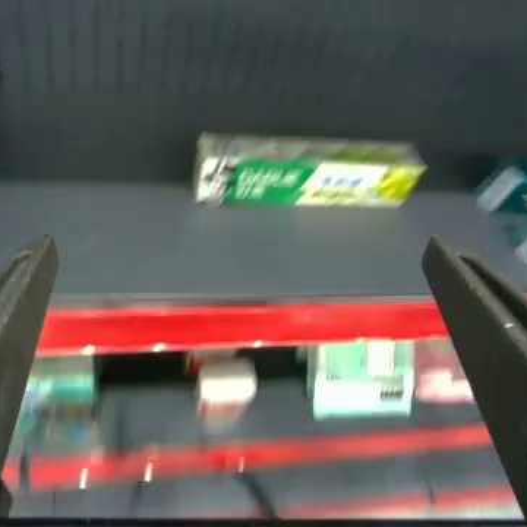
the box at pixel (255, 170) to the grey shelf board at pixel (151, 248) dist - 118 millimetres
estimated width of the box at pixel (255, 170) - 61 millimetres
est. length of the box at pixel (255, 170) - 224 millimetres
